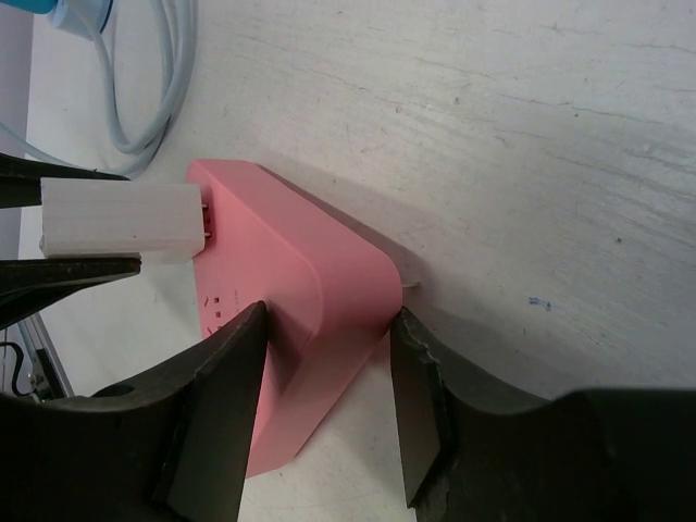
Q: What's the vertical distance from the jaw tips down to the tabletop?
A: roughly 0.027 m
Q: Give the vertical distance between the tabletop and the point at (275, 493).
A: roughly 0.000 m
